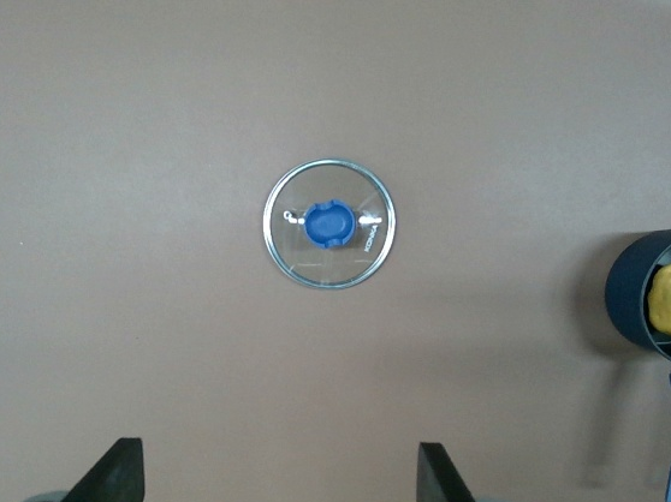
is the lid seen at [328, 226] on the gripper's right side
yes
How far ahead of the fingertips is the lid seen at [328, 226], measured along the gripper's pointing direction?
41.5 cm
